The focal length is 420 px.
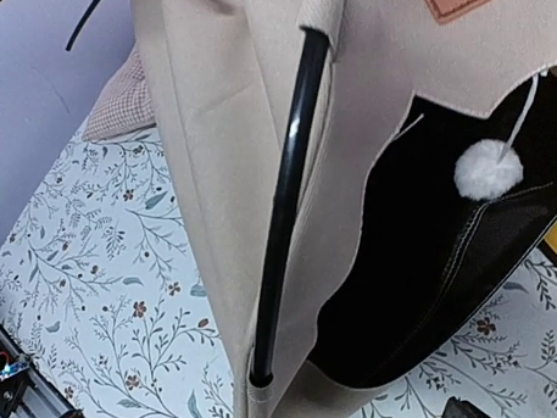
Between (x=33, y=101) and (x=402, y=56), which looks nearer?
(x=402, y=56)

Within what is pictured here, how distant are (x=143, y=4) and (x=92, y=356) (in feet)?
1.146

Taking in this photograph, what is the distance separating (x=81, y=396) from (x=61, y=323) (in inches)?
4.01

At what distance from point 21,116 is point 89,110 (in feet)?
0.475

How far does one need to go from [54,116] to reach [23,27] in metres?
0.178

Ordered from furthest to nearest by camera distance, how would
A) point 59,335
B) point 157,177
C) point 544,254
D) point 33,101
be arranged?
point 33,101 > point 157,177 > point 59,335 > point 544,254

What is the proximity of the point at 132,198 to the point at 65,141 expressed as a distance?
327 millimetres

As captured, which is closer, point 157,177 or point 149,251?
point 149,251

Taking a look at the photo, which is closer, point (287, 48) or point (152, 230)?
point (287, 48)

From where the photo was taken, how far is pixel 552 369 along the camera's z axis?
243 millimetres

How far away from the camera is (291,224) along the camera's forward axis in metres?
0.105

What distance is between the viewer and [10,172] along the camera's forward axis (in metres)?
0.632

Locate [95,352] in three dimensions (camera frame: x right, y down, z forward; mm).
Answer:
(-195, 153, 397)

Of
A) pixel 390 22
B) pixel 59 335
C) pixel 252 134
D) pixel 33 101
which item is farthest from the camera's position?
pixel 33 101

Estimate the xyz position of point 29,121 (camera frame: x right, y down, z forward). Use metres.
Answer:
(-0.442, -0.161, 0.641)

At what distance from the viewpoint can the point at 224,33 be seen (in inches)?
8.15

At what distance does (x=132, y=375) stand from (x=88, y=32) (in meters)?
0.634

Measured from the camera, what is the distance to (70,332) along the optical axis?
42.5 cm

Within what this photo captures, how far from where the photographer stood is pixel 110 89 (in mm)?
553

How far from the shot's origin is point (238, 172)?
20.2cm

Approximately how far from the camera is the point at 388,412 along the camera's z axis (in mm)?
275

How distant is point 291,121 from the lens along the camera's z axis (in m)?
0.097

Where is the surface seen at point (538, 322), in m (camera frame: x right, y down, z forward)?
(0.197, 0.084, 0.265)
